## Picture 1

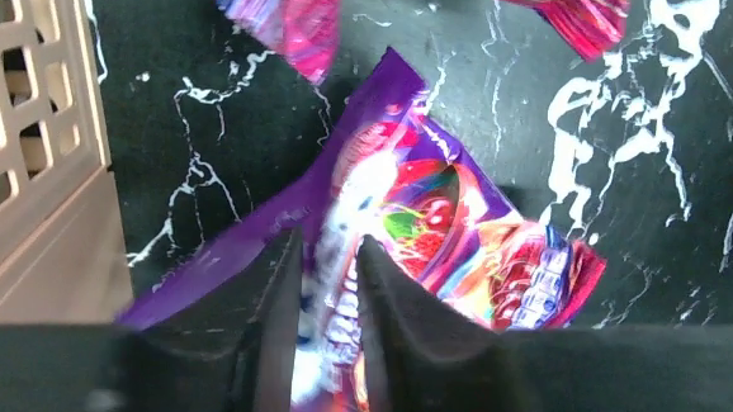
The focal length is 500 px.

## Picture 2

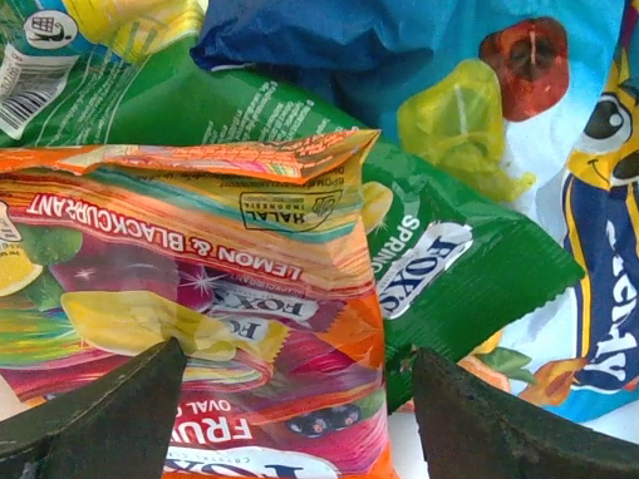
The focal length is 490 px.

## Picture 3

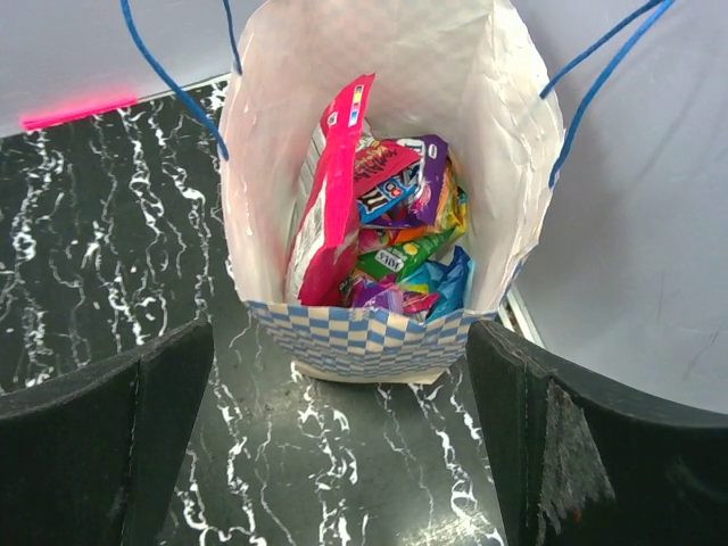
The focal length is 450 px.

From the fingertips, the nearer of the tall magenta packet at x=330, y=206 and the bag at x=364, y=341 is the bag.
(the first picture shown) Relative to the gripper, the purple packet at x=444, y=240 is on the right.
